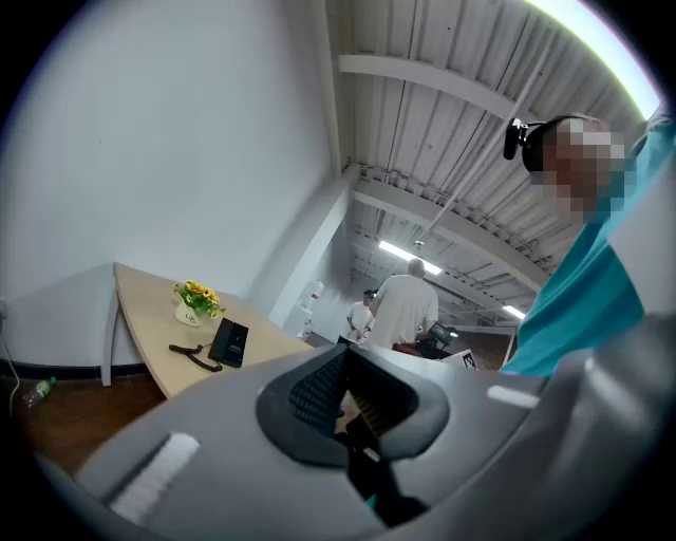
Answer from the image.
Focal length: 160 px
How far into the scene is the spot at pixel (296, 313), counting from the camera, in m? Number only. 2.191
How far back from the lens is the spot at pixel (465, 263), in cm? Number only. 271.3
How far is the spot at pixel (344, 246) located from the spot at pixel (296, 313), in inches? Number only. 90.8
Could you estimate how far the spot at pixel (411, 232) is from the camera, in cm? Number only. 282.1
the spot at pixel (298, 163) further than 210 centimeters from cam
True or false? false
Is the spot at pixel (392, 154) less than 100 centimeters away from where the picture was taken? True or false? false
